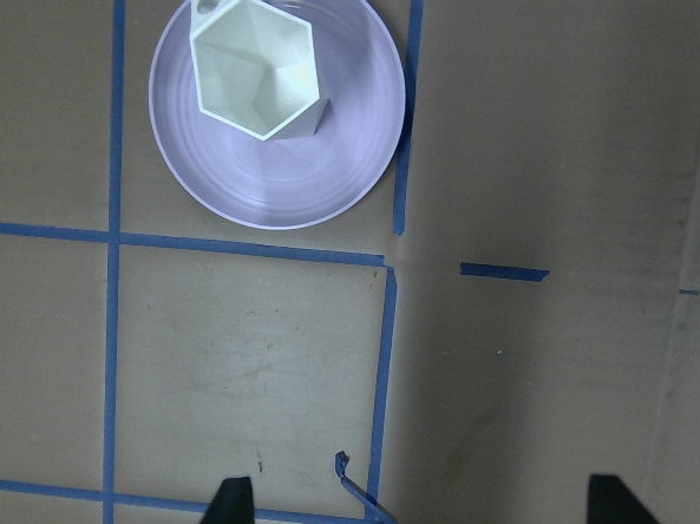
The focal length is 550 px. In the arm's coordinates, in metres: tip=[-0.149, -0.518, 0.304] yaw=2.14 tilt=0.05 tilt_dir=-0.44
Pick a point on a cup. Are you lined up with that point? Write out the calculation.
Cup: at (257, 73)
Where the gripper would land: (410, 304)
Error right in the picture: about -0.119 m
Error up in the picture: about 0.189 m
Picture right, in the arm's axes = (cos(yaw), sin(yaw)) = (cos(2.14), sin(2.14)) = (-0.539, 0.842)
Picture up, in the arm's axes = (-sin(yaw), cos(yaw)) = (-0.842, -0.539)
Move = error right * picture right + error up * picture up = -0.119 * (-0.539, 0.842) + 0.189 * (-0.842, -0.539) = (-0.095, -0.202) m
New position = tip + move = (-0.149, -0.518) + (-0.095, -0.202) = (-0.244, -0.720) m
Length of the move = sqrt((-0.095)^2 + (-0.202)^2) = 0.223 m
Lined up (within 0.02 m)? 0.223 >= 0.02, so no
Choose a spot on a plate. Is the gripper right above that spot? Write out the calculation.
Plate: at (342, 165)
Where the gripper would land: (410, 304)
Error right in the picture: about -0.055 m
Error up in the picture: about 0.117 m
Picture right, in the arm's axes = (cos(yaw), sin(yaw)) = (cos(2.14), sin(2.14)) = (-0.539, 0.842)
Picture up, in the arm's axes = (-sin(yaw), cos(yaw)) = (-0.842, -0.539)
Move = error right * picture right + error up * picture up = -0.055 * (-0.539, 0.842) + 0.117 * (-0.842, -0.539) = (-0.069, -0.109) m
New position = tip + move = (-0.149, -0.518) + (-0.069, -0.109) = (-0.218, -0.627) m
Length of the move = sqrt((-0.069)^2 + (-0.109)^2) = 0.129 m
Lined up (within 0.02 m)? 0.129 >= 0.02, so no
